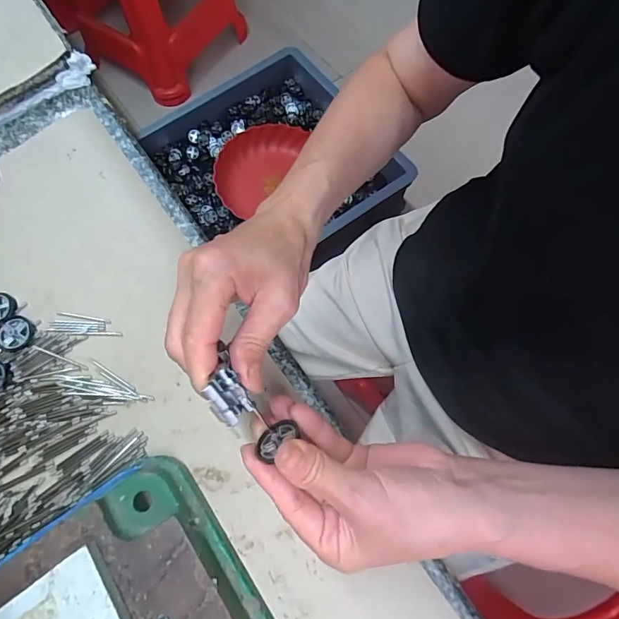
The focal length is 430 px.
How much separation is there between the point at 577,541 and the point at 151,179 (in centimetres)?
38.8

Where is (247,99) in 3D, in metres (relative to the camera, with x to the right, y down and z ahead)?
(-0.134, -0.450, 0.888)

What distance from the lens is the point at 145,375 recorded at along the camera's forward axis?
12.39 inches

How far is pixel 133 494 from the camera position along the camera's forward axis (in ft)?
0.877

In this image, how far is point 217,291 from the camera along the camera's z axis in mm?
217

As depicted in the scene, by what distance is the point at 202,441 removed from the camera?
301 mm

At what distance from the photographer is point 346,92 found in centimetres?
34.0

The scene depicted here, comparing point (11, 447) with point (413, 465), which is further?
point (11, 447)

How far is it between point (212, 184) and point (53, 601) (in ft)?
2.443

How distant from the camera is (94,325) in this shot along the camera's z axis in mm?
326

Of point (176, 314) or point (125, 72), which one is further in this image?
point (125, 72)

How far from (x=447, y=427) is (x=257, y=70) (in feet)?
2.553

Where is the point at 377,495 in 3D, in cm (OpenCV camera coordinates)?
(3.4, 9.4, 22.6)

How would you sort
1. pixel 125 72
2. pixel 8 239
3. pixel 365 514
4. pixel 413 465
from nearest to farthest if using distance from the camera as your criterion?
1. pixel 365 514
2. pixel 413 465
3. pixel 8 239
4. pixel 125 72

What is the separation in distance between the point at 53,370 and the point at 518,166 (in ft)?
1.338

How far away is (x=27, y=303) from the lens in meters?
0.331

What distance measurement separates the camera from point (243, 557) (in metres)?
0.281

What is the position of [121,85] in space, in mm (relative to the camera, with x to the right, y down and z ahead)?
(-578, -691, 1253)

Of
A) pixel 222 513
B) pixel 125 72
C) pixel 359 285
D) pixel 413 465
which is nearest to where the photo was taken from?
pixel 413 465

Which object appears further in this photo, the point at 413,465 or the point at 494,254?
the point at 494,254

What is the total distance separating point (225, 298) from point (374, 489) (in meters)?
0.124

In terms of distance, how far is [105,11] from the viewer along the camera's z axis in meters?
1.169

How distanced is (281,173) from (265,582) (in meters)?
0.769
